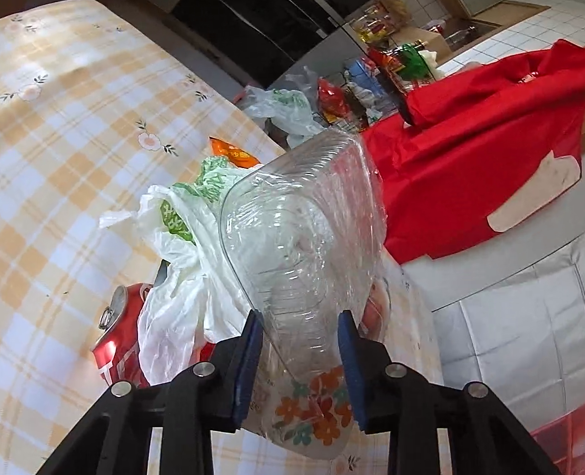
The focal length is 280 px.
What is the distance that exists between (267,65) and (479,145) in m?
1.567

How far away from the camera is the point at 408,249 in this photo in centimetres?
63.6

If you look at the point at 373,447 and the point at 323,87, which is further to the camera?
the point at 323,87

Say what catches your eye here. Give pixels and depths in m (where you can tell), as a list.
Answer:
- red cloth [483, 133]: 0.430 m
- clear plastic container [300, 238]
- crushed red can [118, 339]: 0.131 m
- orange wrapper [232, 154]

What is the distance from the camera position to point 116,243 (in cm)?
20.5

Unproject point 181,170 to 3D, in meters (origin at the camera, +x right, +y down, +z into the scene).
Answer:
(-0.128, -0.078, 0.300)

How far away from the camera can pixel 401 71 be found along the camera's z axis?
3.411 feet

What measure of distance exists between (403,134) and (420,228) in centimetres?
23.6

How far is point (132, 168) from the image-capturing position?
0.814ft

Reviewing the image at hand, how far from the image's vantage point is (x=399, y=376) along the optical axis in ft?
0.228

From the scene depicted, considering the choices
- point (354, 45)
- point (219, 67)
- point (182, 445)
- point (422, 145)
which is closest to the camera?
point (182, 445)

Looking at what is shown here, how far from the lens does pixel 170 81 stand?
0.355 metres

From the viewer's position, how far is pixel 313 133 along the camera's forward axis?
3.547 ft

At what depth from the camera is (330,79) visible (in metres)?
1.416

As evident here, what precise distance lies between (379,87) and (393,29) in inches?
40.32

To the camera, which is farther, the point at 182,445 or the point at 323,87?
the point at 323,87

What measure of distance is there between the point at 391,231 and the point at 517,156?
0.343 metres

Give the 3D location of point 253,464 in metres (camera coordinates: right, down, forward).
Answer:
(-0.036, 0.203, 0.190)
